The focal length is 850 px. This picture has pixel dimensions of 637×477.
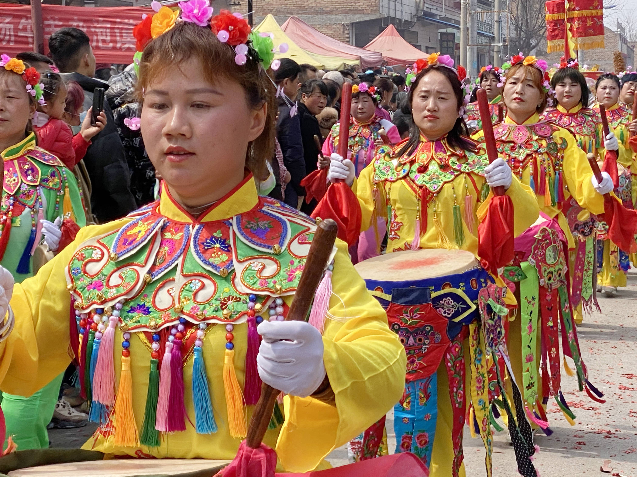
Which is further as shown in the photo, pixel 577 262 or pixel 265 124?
pixel 577 262

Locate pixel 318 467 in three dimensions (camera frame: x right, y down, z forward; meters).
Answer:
(0.00, 0.52, 1.92)

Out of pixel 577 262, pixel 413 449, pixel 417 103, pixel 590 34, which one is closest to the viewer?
pixel 413 449

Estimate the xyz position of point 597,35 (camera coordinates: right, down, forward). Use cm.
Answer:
(376, -274, 1144)

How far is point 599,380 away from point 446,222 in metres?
2.43

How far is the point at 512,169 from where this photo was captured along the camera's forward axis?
5348 millimetres

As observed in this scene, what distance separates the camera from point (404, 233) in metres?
4.01

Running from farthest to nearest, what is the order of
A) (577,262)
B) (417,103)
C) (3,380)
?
(577,262) > (417,103) > (3,380)

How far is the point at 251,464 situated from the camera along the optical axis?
1.56m

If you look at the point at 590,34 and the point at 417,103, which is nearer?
the point at 417,103

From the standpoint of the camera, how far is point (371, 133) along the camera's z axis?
24.2ft

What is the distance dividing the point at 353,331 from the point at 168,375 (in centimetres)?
42

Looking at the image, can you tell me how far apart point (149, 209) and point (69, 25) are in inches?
272

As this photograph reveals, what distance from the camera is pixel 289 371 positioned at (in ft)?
4.94

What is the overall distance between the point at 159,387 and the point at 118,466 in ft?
0.60

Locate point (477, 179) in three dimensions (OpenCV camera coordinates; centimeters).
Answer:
(75, -28, 398)

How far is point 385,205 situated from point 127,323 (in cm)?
240

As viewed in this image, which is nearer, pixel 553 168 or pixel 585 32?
pixel 553 168

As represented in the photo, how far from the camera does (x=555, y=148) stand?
17.3 feet

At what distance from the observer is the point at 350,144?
292 inches

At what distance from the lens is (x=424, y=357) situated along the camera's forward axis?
135 inches

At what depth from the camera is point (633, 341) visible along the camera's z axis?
6.69 metres

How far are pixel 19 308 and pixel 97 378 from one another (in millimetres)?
246
